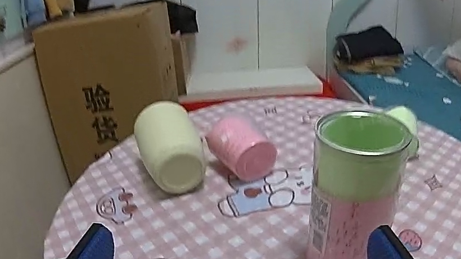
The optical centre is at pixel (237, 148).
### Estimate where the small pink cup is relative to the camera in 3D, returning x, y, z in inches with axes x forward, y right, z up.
(15.1, 0.2, -0.7)

